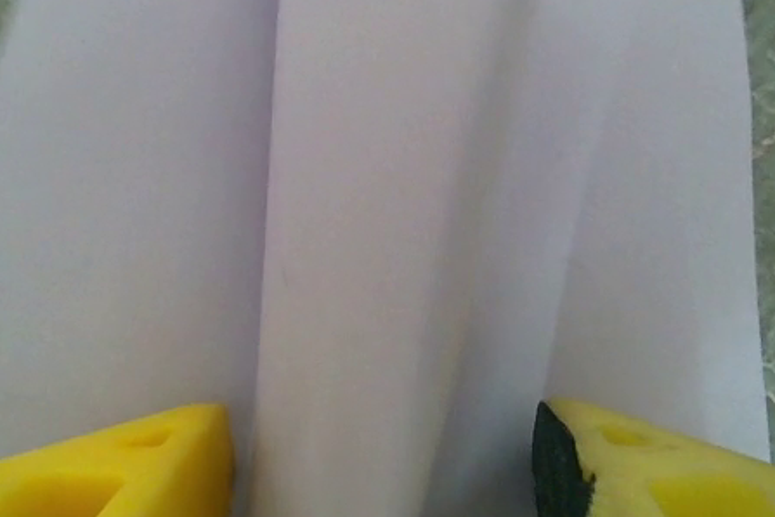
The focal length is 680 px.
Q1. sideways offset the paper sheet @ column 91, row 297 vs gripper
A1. left by 4.2 cm

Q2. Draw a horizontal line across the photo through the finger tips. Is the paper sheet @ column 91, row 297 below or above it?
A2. above

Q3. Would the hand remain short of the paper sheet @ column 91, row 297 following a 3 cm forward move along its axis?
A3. no

